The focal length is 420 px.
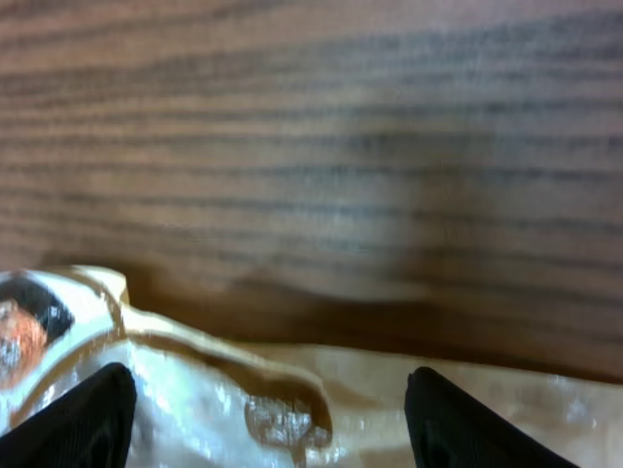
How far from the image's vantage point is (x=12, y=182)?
14.3cm

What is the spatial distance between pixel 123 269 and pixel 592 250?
13.6cm

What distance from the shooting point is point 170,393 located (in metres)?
0.122

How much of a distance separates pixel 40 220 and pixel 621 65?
0.176 meters

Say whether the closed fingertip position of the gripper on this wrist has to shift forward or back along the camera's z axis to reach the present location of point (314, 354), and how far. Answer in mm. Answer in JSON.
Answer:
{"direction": "forward", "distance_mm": 29}

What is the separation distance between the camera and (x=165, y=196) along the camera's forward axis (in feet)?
0.431

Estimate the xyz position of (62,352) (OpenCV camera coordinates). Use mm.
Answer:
(-77, 37, 123)

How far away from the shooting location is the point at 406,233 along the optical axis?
0.388ft

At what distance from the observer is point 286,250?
0.126 metres

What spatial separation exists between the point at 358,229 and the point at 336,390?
4.6 cm

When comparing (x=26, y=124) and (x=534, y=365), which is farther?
(x=26, y=124)

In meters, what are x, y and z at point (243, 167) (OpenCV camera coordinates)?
(-0.021, -0.020, 0.125)

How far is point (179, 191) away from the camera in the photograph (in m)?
0.130

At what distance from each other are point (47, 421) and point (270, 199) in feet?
0.260

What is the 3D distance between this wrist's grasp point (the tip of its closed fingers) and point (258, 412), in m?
0.028

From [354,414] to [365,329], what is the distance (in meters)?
0.023

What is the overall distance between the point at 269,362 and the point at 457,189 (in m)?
0.071

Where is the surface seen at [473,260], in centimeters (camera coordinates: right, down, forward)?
(4.2, 0.7, 11.6)

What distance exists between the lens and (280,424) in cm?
11.7

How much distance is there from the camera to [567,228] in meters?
0.110

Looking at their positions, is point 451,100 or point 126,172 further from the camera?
point 126,172

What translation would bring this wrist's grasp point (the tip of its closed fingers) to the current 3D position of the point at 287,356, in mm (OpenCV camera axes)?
(2, 1, 29)

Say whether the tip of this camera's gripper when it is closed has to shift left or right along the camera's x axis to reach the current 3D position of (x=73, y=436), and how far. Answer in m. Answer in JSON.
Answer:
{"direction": "left", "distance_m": 0.030}

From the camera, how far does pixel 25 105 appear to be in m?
0.137
